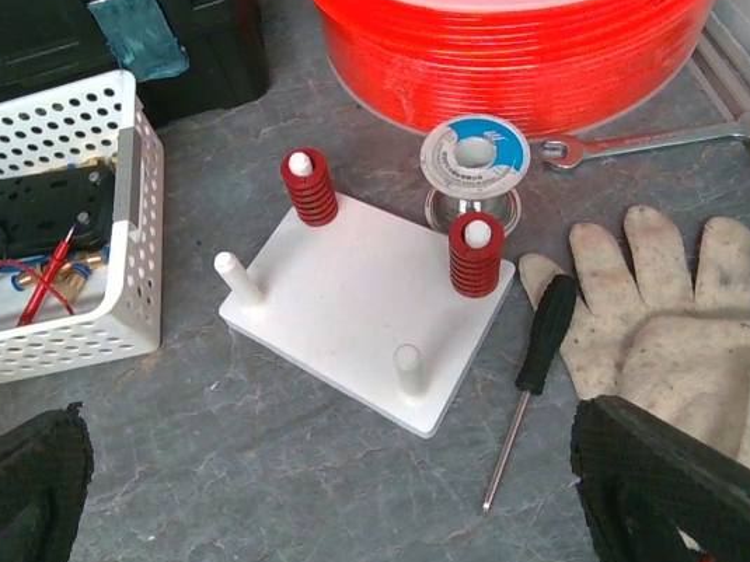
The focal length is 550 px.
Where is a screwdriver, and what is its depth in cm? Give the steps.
Position in the image: (555, 310)
Edges: (482, 506), (568, 276)
Size in the image = sqrt((568 - 482)^2 + (506 - 276)^2) = 246 px
Actual size: about 13.9 cm
Distance = focal length * actual size / size in the image = 550 * 13.9 / 246 = 31.1 cm
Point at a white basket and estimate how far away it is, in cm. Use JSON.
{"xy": [87, 119], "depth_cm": 43.0}
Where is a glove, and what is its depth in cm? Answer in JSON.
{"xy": [620, 302], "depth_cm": 31.8}
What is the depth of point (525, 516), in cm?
28.5
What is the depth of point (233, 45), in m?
0.419
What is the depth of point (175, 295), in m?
0.399
